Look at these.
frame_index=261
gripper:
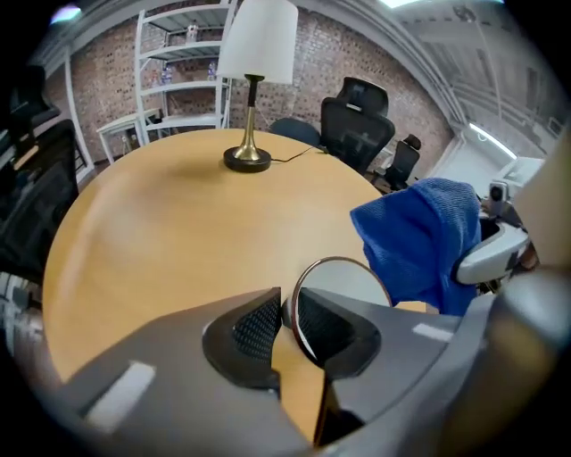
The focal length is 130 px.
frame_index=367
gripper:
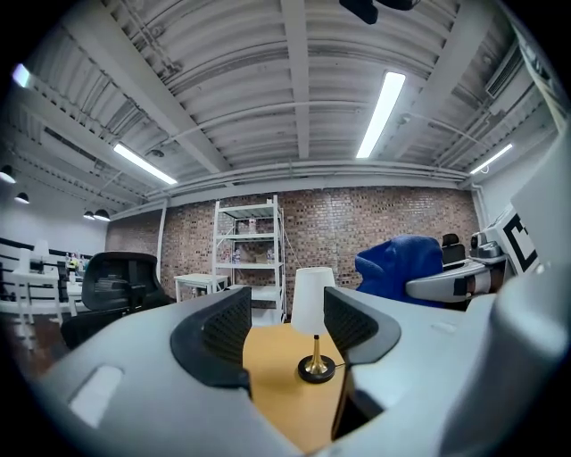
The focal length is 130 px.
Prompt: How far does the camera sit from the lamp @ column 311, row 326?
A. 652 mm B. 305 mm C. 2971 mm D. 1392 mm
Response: B

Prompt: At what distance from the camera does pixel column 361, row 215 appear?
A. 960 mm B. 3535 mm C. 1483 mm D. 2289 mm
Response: D

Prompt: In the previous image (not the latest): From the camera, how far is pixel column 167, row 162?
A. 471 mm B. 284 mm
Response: B

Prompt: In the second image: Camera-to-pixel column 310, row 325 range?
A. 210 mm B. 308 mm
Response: B

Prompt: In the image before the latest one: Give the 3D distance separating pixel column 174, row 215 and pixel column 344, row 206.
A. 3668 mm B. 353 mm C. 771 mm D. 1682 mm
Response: B

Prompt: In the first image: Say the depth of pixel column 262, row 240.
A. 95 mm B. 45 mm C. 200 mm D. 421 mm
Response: C

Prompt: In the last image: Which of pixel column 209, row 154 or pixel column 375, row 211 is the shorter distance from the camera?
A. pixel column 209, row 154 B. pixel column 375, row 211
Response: A

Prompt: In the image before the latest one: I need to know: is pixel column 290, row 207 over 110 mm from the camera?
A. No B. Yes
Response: B

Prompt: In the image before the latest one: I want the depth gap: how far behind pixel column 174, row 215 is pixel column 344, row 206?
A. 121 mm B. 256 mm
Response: A

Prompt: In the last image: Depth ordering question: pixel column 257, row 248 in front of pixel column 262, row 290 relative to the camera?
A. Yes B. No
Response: B

